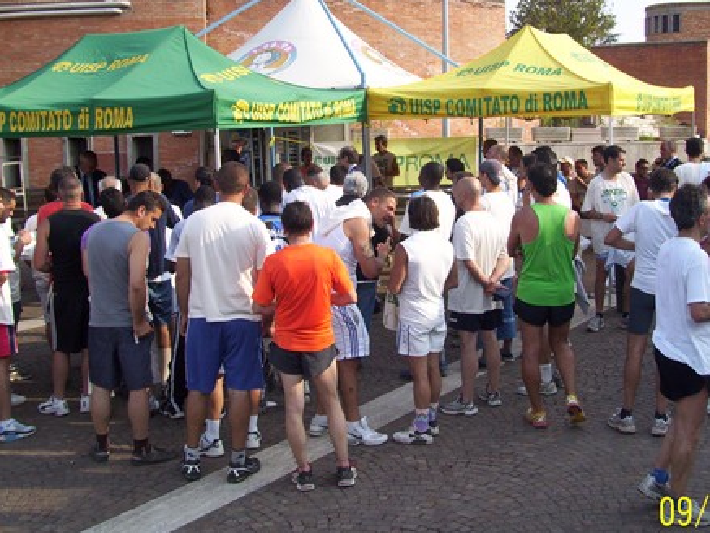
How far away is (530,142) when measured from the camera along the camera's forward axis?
30005 millimetres

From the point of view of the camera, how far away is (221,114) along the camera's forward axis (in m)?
9.01

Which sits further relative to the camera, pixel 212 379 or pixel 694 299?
pixel 212 379

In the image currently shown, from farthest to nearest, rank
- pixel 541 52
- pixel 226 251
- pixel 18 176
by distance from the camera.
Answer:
pixel 18 176 → pixel 541 52 → pixel 226 251

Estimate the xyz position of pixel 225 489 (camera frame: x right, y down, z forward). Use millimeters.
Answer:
(-830, 1429, 5780)

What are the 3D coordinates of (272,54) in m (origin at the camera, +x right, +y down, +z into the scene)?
(-1.33, -3.41, 14.22)

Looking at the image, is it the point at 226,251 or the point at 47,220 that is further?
the point at 47,220

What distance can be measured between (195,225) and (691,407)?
126 inches

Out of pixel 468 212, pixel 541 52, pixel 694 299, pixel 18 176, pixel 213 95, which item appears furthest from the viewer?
pixel 18 176

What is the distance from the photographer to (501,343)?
9115 mm

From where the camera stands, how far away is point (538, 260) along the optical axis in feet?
21.2

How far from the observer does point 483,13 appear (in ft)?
87.8

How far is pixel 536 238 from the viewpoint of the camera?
6443mm

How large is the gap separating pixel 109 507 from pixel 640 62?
40.0 m

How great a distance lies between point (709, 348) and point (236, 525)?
9.48ft

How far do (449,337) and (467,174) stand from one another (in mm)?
2525

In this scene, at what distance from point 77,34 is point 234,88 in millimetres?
13764

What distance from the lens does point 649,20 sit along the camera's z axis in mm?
50744

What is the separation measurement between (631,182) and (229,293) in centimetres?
537

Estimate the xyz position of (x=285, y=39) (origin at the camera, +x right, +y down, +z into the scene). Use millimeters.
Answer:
(-1146, -3722, 14508)

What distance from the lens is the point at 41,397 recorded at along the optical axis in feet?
26.0

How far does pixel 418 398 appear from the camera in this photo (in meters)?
6.34

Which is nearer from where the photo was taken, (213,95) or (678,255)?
(678,255)
